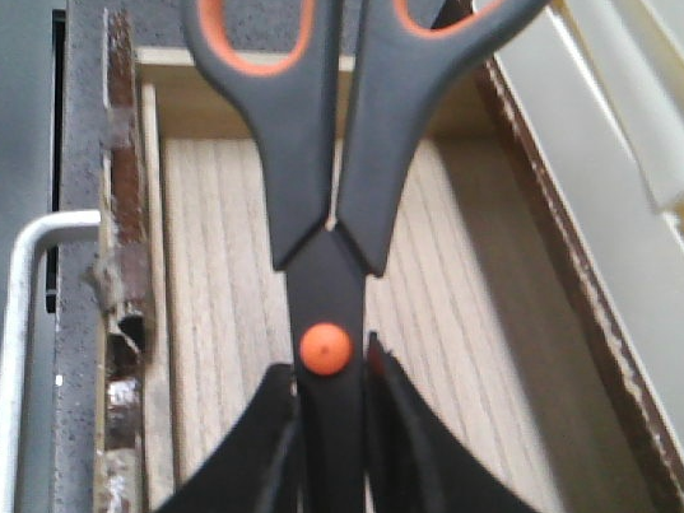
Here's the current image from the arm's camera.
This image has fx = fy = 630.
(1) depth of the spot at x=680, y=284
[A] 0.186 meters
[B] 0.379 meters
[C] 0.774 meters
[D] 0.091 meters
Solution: A
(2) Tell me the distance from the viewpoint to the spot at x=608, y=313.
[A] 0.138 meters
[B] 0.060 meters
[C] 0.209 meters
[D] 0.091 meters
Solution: C
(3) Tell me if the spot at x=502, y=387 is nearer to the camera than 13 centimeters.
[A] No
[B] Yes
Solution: A
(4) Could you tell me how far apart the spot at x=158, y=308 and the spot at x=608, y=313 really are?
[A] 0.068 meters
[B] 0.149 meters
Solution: B
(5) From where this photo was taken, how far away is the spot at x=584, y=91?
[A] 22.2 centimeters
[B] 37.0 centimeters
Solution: A
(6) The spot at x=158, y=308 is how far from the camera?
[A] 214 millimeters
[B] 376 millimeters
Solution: A
